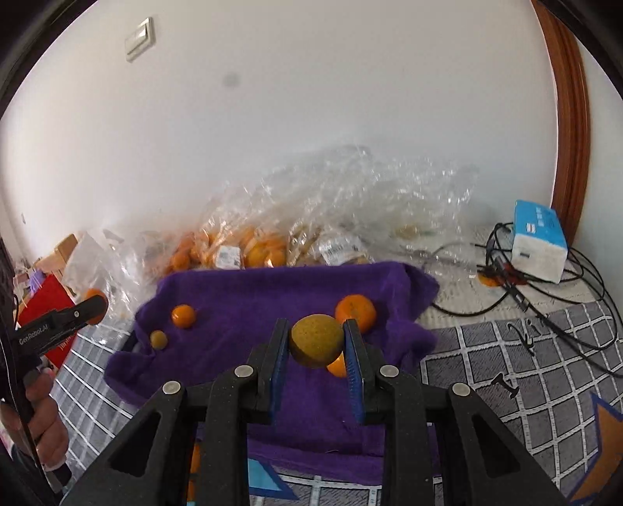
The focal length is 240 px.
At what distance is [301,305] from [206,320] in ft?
0.421

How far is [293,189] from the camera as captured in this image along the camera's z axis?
1.171 ft

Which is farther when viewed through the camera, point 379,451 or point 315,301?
point 315,301

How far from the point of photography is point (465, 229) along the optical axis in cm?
29.2

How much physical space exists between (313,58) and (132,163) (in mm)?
455

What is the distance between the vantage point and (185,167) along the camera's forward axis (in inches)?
15.72

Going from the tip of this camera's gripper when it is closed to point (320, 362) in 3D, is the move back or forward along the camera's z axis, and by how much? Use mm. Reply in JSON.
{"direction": "back", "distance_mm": 30}

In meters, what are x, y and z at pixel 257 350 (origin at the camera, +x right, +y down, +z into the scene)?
(-0.023, 0.034, 0.088)

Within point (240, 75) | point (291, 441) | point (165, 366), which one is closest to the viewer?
point (291, 441)

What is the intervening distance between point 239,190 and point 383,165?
8.56 inches

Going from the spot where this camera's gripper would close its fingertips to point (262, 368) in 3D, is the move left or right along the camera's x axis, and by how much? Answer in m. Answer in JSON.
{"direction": "left", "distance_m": 0.020}

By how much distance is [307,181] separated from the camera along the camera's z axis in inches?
13.84

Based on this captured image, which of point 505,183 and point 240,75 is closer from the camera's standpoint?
point 240,75

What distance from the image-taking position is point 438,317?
9.06 inches

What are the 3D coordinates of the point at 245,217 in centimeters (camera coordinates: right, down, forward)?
(-11.9, -7.9, 38.1)

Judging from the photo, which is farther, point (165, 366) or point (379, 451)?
point (165, 366)

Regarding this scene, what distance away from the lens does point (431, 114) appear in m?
0.286

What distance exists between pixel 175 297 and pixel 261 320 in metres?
0.155

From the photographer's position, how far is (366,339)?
8.69 inches

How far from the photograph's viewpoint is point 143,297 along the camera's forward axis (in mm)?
318

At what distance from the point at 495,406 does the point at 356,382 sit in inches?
6.50

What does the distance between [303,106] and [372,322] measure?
324mm

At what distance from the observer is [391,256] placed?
304 millimetres

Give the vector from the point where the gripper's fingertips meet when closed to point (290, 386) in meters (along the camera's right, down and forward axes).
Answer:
(-0.025, 0.074, 0.068)

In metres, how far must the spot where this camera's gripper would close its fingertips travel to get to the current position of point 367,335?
0.111

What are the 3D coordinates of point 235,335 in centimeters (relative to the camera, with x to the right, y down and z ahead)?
(-9.3, 8.1, 25.7)

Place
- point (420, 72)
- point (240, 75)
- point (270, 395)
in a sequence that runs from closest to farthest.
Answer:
1. point (270, 395)
2. point (420, 72)
3. point (240, 75)
